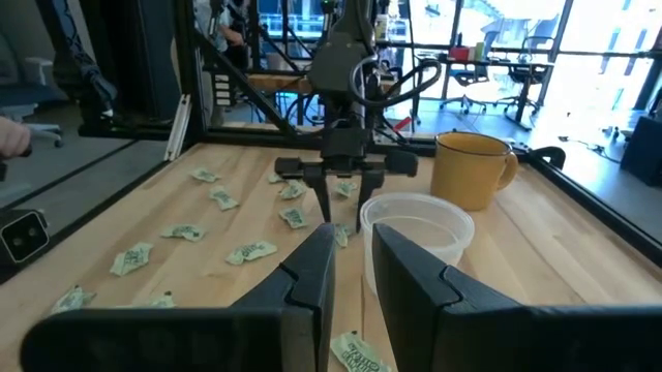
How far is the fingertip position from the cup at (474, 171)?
Estimated at 42.3 centimetres.
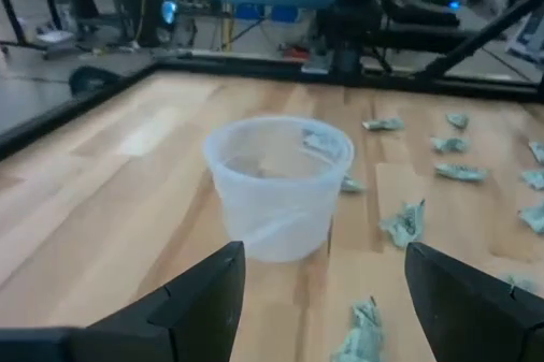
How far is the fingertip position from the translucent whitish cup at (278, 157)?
Estimated at 19.5 centimetres.
